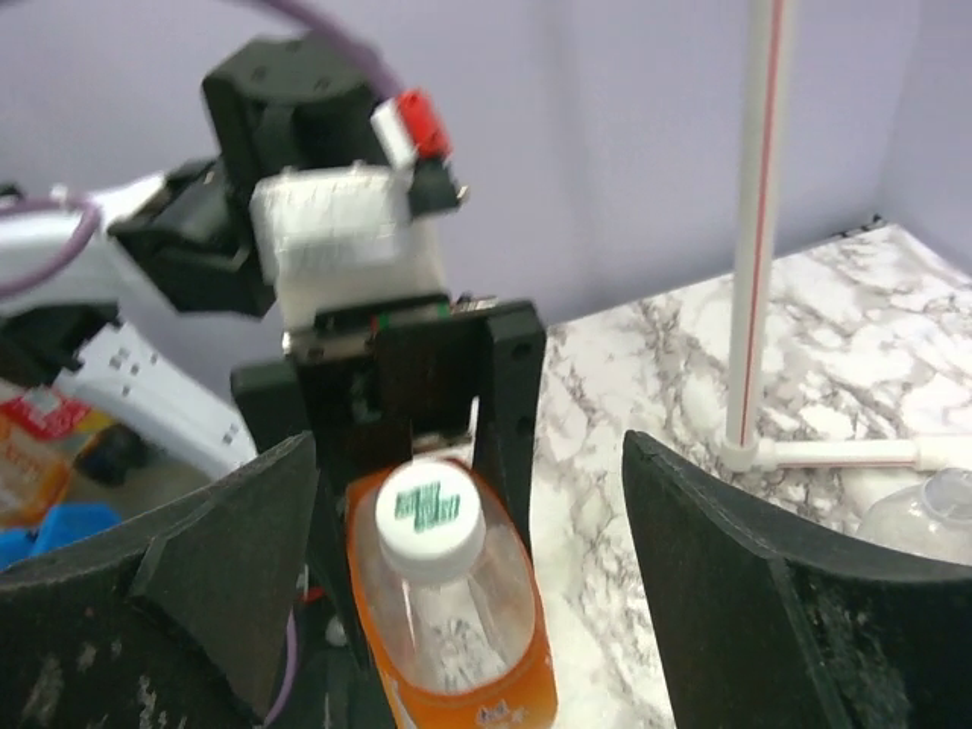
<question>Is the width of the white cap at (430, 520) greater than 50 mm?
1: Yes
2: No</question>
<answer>2</answer>
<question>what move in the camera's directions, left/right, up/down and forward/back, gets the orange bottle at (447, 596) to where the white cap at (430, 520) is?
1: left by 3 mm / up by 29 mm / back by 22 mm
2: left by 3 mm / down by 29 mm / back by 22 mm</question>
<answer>1</answer>
